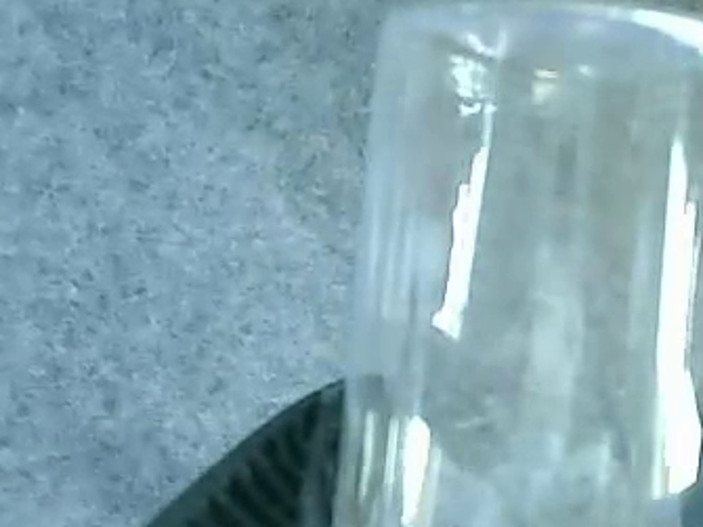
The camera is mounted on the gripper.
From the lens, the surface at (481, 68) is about 0.13 meters away.
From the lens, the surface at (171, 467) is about 0.25 meters away.
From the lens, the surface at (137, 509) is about 0.25 meters away.
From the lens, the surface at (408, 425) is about 0.13 meters away.
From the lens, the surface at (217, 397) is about 0.26 meters away.
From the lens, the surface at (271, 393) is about 0.26 meters away.
